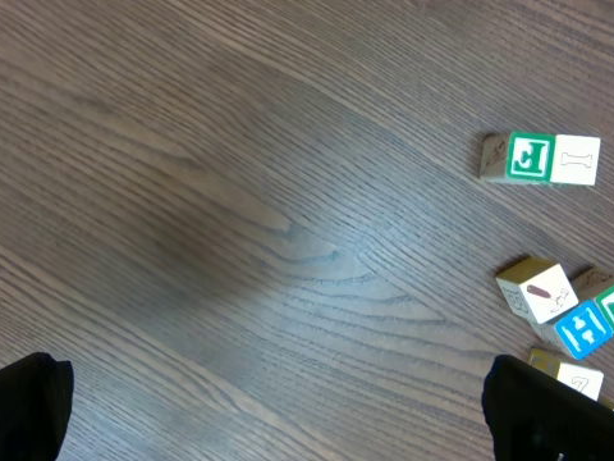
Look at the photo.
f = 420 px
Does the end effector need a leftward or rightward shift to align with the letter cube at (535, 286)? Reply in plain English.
The letter cube at (535, 286) is positioned to the gripper's right.

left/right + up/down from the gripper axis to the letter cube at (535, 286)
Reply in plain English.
Aligning the claw with the letter cube at (535, 286) in gripper coordinates takes 17.9cm to the right and 7.9cm down.

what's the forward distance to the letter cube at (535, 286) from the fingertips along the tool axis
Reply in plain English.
In the pointing direction, the distance still to close between the jaws and the letter cube at (535, 286) is 15.7cm.

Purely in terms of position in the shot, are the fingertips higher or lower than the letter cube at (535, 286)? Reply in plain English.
In the shot, the fingertips appear lower than the letter cube at (535, 286).

